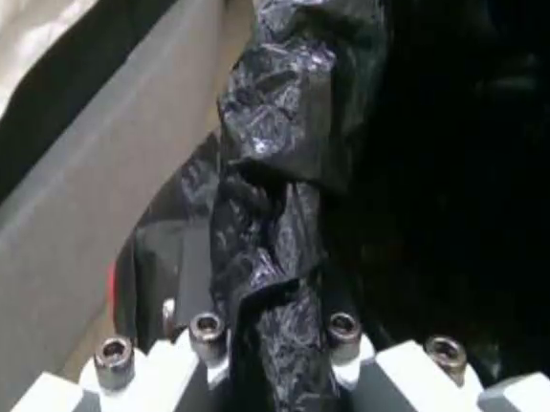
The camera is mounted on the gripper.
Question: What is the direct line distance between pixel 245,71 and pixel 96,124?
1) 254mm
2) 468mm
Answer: 2) 468mm

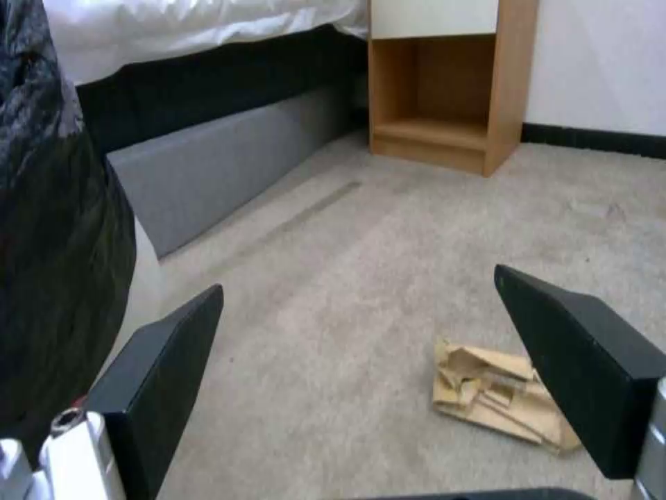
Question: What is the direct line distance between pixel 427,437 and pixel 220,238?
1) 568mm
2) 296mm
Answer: 1) 568mm

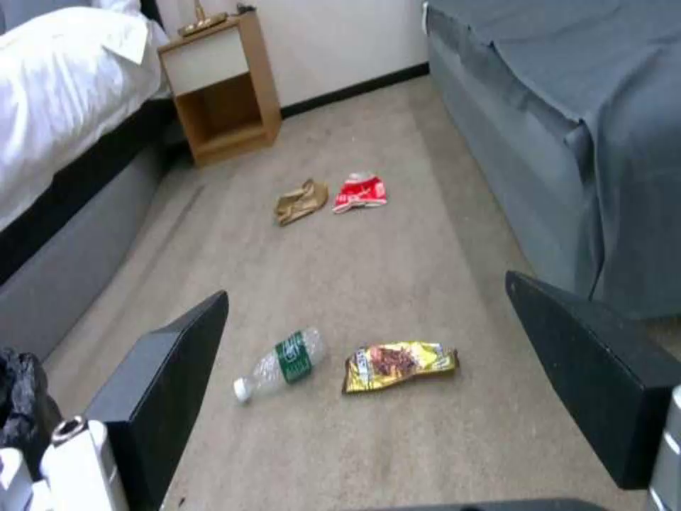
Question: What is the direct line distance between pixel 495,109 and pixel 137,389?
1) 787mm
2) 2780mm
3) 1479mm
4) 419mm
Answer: 1) 787mm

